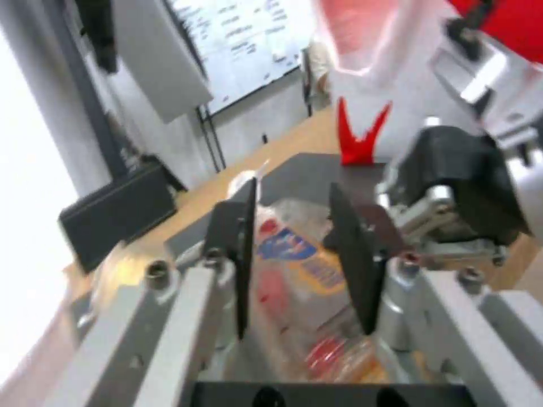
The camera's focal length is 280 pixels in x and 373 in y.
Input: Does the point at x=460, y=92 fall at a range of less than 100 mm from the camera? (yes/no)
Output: no
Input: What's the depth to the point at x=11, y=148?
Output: 560 mm
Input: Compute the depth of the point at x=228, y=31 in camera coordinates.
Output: 2618 mm
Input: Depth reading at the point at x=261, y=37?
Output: 2783 mm
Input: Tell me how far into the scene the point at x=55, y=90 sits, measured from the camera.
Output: 759 mm
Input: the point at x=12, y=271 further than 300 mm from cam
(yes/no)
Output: yes
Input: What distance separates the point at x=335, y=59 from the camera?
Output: 276 mm
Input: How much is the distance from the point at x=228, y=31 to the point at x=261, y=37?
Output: 352 mm
